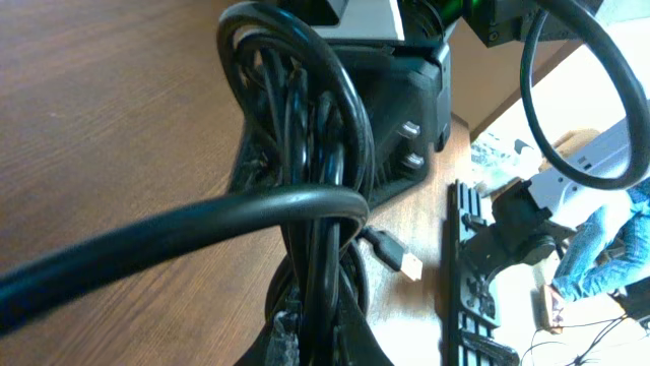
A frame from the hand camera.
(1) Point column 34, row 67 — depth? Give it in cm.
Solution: Point column 34, row 67 appears at a camera distance of 40 centimeters.
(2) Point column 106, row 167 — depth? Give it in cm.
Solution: Point column 106, row 167 appears at a camera distance of 36 centimeters.
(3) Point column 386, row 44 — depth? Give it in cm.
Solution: Point column 386, row 44 appears at a camera distance of 16 centimeters.
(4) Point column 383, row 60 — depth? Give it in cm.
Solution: Point column 383, row 60 appears at a camera distance of 15 centimeters.
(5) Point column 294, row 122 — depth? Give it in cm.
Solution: Point column 294, row 122 appears at a camera distance of 9 centimeters.
